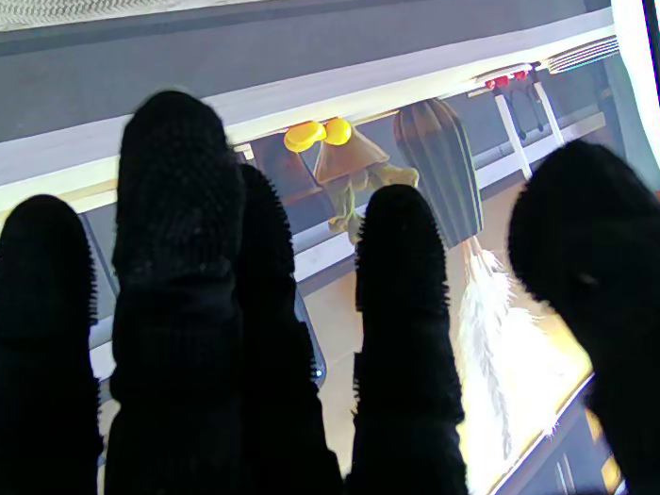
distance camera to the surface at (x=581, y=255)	7 centimetres
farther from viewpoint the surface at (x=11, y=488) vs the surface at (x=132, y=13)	the surface at (x=132, y=13)
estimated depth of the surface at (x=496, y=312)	74 centimetres
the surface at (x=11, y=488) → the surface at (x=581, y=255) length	10 centimetres
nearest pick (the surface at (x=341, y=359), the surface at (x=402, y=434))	the surface at (x=402, y=434)
